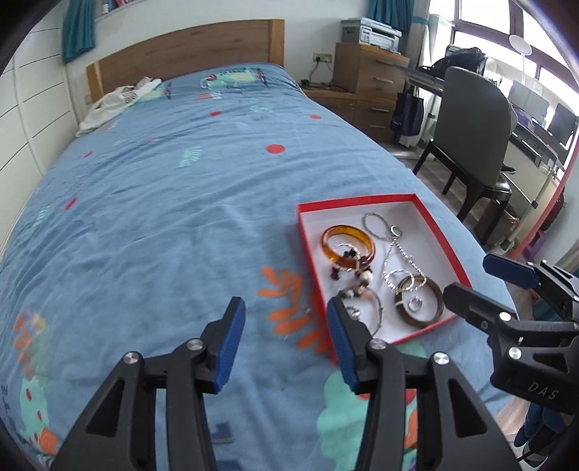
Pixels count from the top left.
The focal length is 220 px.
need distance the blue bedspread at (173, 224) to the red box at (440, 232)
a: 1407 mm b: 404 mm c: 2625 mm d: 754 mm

b: 404 mm

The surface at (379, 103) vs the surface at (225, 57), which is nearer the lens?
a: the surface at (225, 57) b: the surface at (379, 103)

a: the surface at (225, 57)

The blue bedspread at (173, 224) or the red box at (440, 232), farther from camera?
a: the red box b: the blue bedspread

b: the blue bedspread

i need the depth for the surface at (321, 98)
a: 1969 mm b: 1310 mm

b: 1310 mm

